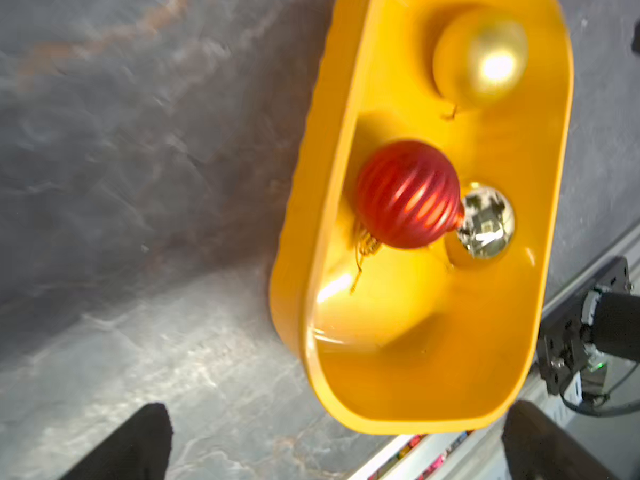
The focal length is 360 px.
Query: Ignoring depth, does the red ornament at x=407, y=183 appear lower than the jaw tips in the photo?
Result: no
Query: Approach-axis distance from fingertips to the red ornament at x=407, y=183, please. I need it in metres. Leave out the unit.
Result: 0.108
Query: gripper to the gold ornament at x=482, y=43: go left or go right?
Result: right
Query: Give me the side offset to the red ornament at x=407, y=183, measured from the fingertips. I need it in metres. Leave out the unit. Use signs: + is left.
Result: -0.040
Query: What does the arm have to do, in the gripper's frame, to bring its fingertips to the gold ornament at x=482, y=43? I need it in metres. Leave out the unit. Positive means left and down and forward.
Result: -0.089, -0.080, 0.168
